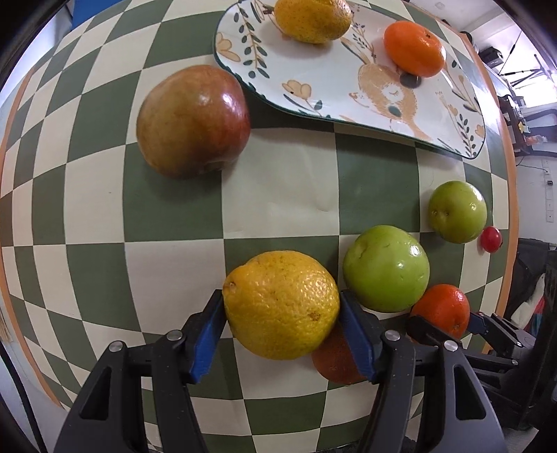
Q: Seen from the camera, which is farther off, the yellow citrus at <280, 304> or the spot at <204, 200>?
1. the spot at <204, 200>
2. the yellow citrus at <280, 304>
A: 1
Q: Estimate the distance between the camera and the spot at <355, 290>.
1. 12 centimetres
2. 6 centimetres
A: 1
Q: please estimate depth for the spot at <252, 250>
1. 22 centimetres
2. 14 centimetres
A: 2
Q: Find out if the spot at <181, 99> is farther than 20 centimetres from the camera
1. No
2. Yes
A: 1
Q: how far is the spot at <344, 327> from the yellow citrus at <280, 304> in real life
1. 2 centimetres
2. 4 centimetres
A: 2
